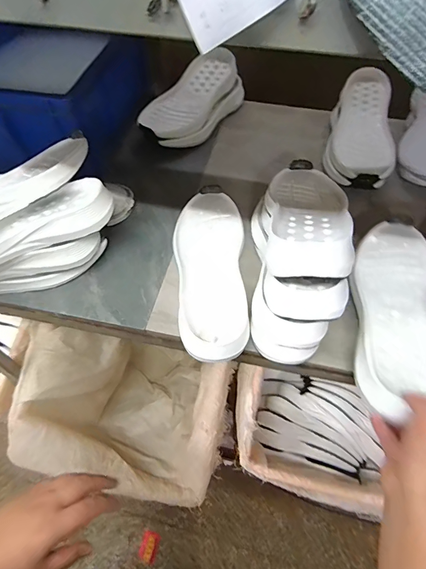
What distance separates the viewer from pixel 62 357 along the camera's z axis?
0.842m

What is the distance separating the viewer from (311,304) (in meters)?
0.374

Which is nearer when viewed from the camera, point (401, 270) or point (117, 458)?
point (401, 270)

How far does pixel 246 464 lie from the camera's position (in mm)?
776

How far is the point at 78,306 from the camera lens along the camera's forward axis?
0.506 metres

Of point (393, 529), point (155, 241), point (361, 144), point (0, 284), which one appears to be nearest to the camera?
point (393, 529)

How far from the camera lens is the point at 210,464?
77.9 cm

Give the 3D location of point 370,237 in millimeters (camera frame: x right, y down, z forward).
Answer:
(234, -70, 531)

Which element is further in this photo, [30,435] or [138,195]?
[30,435]

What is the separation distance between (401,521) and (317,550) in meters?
1.010

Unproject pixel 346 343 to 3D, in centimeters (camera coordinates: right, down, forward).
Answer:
(17.5, 7.7, 46.8)

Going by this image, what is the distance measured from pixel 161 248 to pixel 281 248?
0.255m

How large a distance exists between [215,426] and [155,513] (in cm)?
59.2

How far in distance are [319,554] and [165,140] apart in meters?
1.242

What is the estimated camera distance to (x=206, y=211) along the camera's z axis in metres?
0.590

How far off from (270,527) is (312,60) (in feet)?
4.260

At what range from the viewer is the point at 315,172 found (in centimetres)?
55.0

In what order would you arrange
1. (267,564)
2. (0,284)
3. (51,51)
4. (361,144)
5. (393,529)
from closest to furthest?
(393,529)
(0,284)
(361,144)
(51,51)
(267,564)

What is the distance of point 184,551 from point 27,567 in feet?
3.092

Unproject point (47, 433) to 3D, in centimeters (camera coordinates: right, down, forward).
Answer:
(-38.5, 34.6, 83.0)

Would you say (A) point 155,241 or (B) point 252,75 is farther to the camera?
(B) point 252,75

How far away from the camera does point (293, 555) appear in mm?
1095

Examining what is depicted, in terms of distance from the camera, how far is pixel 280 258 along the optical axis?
0.357 metres
